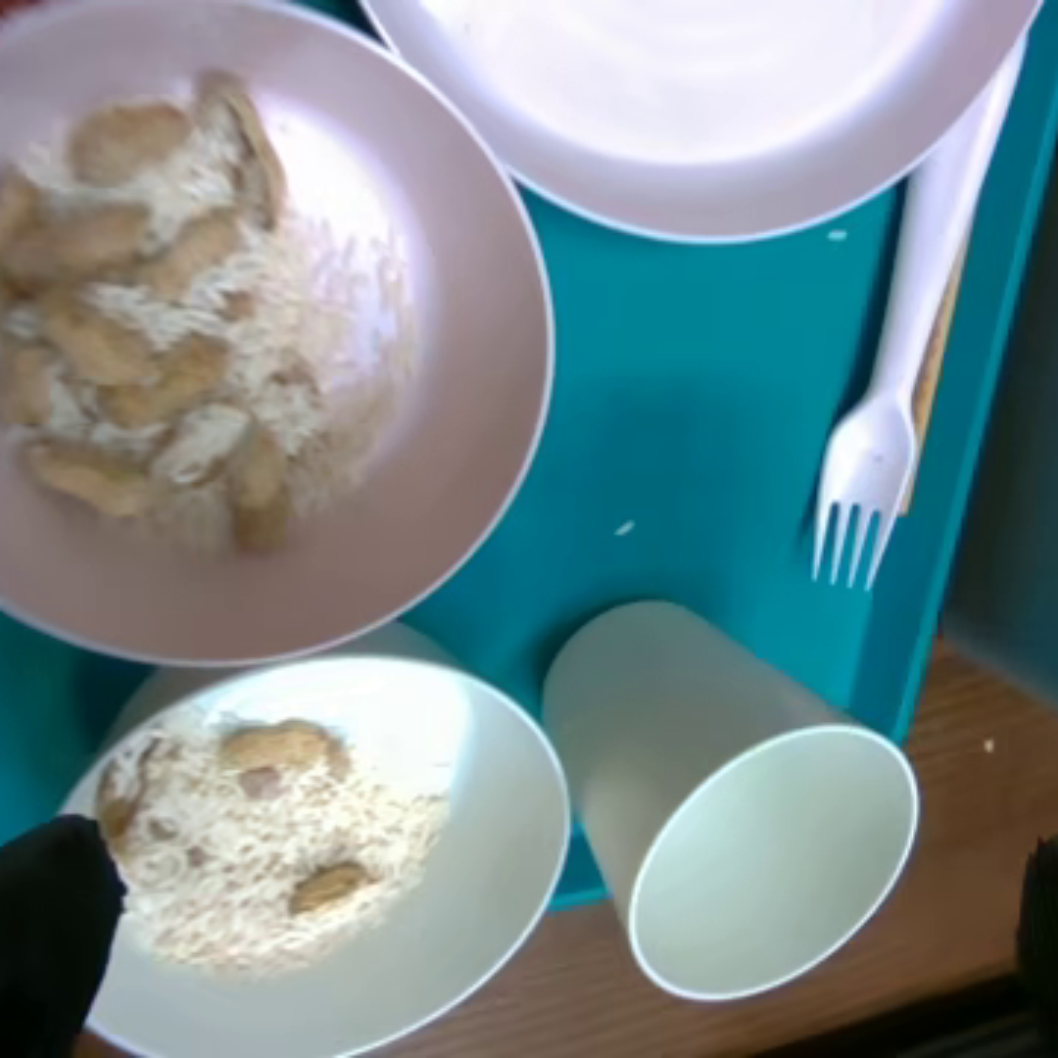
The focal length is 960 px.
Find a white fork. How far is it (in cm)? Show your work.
Location: (871, 456)
Edges: (835, 581), (971, 107)
Span in pixels = sqrt((971 - 835)^2 + (581 - 107)^2) = 493 px
True span: about 13.9 cm
Distance = focal length * true span / span in pixels = 960 * 13.9 / 493 = 27.1 cm
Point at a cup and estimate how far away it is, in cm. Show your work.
Location: (747, 797)
Edges: (668, 603), (814, 966)
Span in pixels = sqrt((814 - 668)^2 + (966 - 603)^2) = 391 px
True span: about 9.9 cm
Distance = focal length * true span / span in pixels = 960 * 9.9 / 391 = 24.3 cm
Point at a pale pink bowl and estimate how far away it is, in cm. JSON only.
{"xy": [151, 603], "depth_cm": 18.4}
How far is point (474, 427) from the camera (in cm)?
20.5
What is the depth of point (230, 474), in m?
0.20
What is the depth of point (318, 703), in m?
0.25
